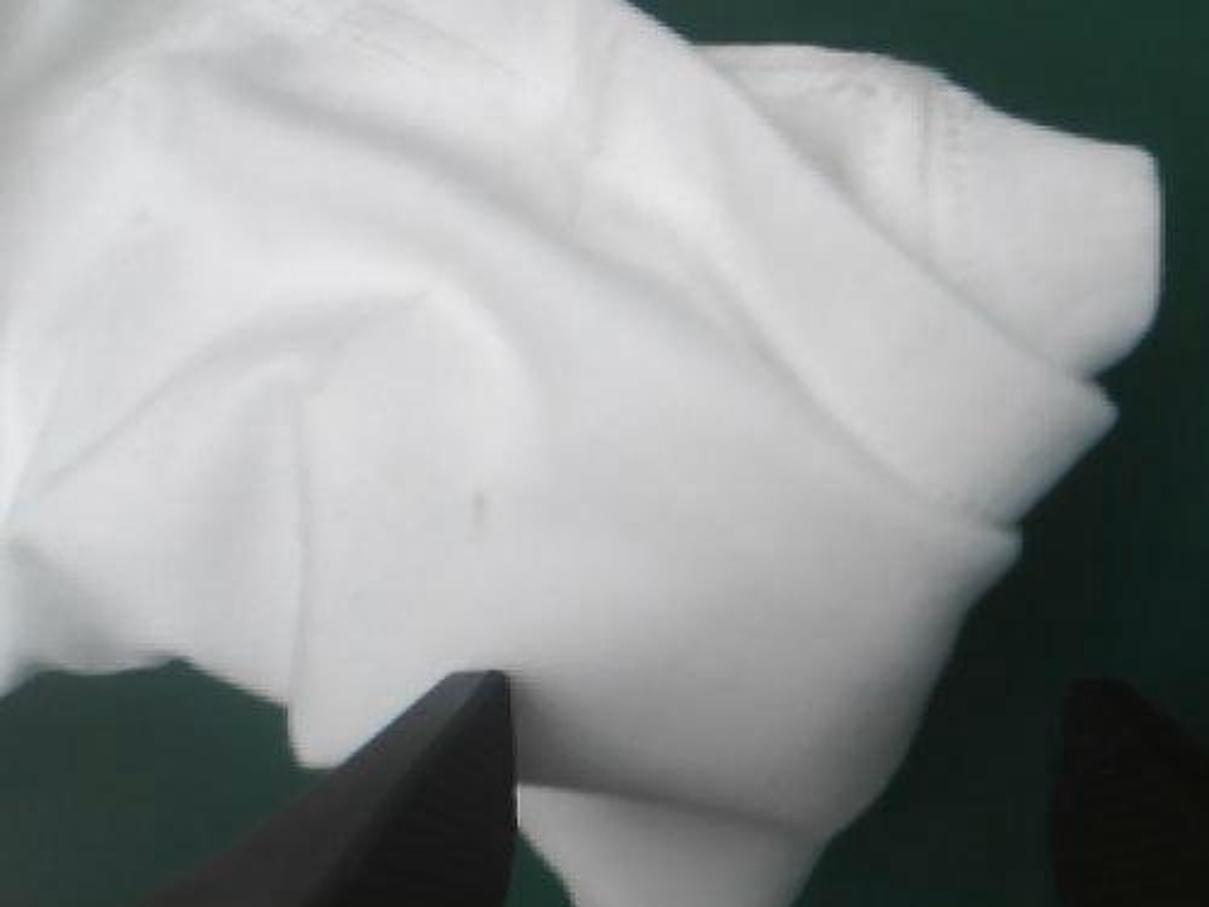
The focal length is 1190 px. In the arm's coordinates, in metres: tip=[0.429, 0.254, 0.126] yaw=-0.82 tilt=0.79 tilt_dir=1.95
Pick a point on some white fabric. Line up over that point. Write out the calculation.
White fabric: pixel (605, 484)
Spot straight below the gripper: (811, 750)
Error right in the picture ≈ -0.019 m
Error up in the picture ≈ 0.026 m
Picture right, in the arm's axes = (cos(yaw), sin(yaw)) = (cos(-0.82), sin(-0.82)) = (0.682, -0.731)
Picture up, in the arm's axes = (-sin(yaw), cos(yaw)) = (0.731, 0.682)
Move = error right × picture right + error up × picture up = -0.019 × (0.682, -0.731) + 0.026 × (0.731, 0.682) = (0.006, 0.032) m
New position = tip + move = (0.429, 0.254) + (0.006, 0.032) = (0.435, 0.286) m
Distance to move = √(0.006² + 0.032²) = 0.033 m
Lined up before the move (within 0.02 m)? 0.033 ≥ 0.02, so no
